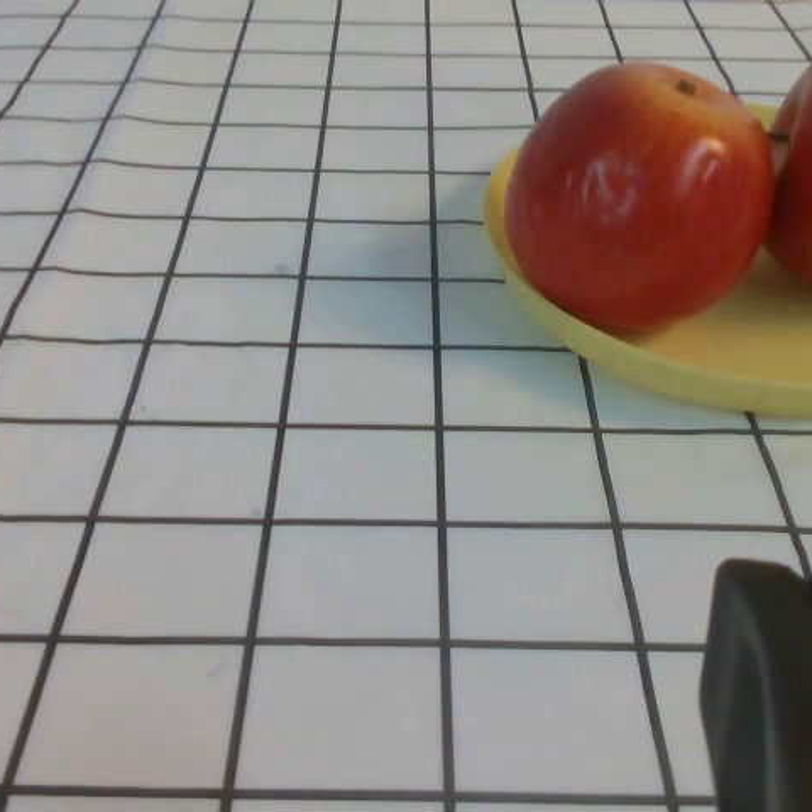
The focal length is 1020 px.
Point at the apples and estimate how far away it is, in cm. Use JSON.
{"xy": [638, 193], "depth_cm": 29.4}
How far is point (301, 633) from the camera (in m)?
0.257
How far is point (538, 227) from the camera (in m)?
0.316
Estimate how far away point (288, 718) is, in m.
0.240
